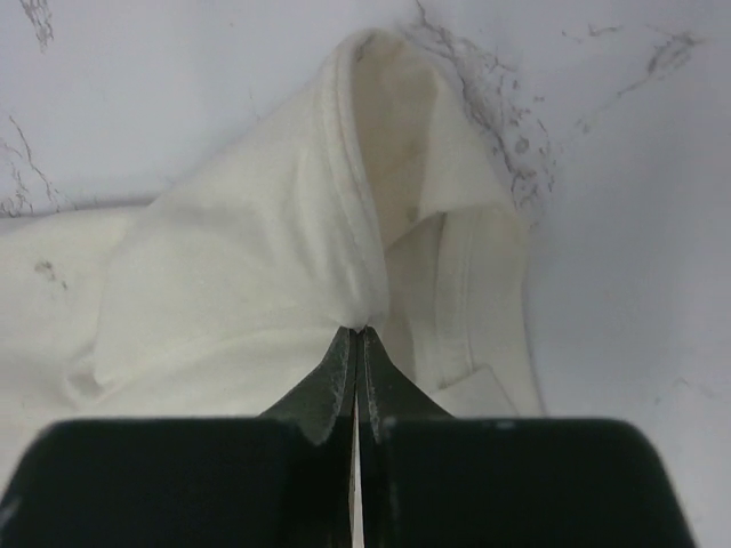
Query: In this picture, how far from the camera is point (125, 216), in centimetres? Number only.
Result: 20.4
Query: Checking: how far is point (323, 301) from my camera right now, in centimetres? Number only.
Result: 15.6
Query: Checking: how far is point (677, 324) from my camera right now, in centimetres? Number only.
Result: 13.0
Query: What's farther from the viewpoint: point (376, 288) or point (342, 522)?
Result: point (376, 288)
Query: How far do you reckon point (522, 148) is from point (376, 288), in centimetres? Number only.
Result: 6.4
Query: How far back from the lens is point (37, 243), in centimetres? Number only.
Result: 23.4
